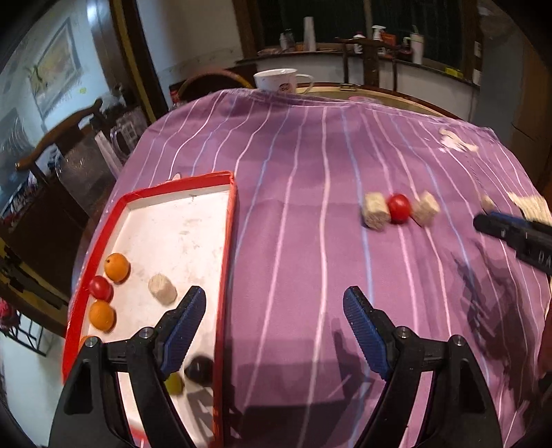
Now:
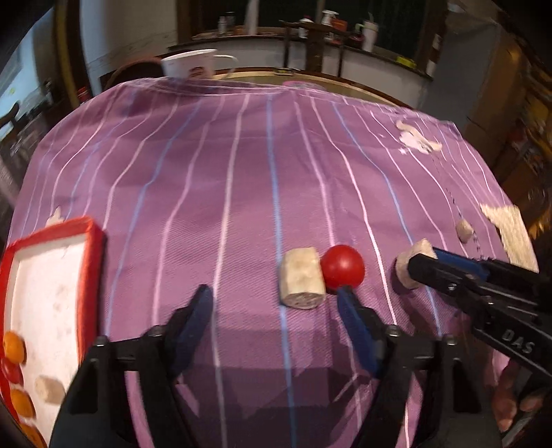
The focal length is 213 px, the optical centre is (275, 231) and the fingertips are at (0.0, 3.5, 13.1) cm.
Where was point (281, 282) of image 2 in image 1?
[364, 210]
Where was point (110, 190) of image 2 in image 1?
[236, 162]
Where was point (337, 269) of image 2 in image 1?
[396, 205]
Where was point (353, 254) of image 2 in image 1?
[405, 199]
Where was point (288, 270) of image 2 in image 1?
[368, 200]
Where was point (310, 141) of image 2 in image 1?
[375, 140]
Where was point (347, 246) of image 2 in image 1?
[402, 195]
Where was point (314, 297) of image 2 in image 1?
[383, 217]
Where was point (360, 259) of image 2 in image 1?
[409, 203]
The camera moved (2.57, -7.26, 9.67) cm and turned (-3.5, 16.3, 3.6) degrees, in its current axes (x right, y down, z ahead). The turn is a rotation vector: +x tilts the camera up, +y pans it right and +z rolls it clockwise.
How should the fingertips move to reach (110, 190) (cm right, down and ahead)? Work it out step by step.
Same point in image 1: (236, 162)
Lens distortion: too large to triangulate
Depth ~ 17.5 cm
Right of the camera ~ -17.7 cm
Down from the camera ~ -4.4 cm
Offset = (right, down, depth) - fingertips = (-17.7, -4.4, 17.5) - (0.0, 3.5, 13.1) = (-17.7, -7.9, 4.4) cm
Would the fingertips close on that exact spot? no
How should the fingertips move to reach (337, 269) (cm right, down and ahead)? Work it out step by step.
Same point in image 1: (396, 205)
Lens distortion: too large to triangulate
Depth ~ 12.9 cm
Right of the camera ~ 4.0 cm
Down from the camera ~ 2.4 cm
Offset = (right, down, depth) - fingertips = (4.0, 2.4, 12.9) - (0.0, 3.5, 13.1) = (4.0, -1.1, -0.2) cm
Would the fingertips close on that exact spot? maybe
